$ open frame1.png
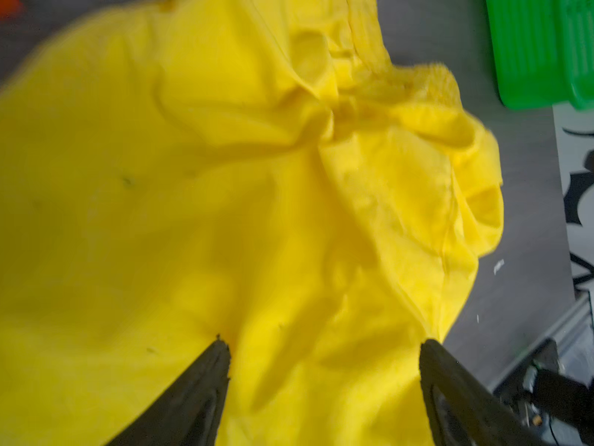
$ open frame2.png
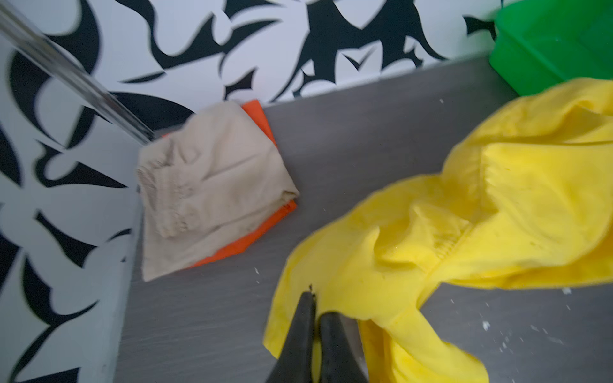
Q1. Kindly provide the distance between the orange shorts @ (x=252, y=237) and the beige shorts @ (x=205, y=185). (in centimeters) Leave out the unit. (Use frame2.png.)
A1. 12.2

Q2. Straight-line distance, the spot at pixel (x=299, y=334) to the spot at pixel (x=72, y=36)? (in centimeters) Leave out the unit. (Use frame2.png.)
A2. 61.9

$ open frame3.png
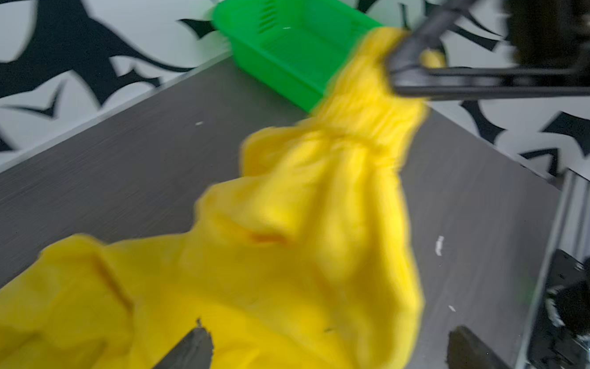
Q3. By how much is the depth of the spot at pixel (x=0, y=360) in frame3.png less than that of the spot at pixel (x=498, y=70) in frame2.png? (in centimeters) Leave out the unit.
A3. 16.6

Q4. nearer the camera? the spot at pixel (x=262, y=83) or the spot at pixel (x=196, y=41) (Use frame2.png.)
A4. spot at pixel (x=196, y=41)

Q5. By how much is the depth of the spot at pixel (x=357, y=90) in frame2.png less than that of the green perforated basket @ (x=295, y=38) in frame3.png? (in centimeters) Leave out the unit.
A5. 17.2

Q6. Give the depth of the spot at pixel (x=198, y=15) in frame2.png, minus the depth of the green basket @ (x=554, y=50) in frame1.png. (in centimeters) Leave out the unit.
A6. 11.6

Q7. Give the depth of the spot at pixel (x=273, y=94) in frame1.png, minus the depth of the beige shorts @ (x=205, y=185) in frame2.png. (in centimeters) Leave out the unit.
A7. -21.7

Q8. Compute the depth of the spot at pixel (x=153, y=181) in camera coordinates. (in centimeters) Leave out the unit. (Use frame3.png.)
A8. 48.4

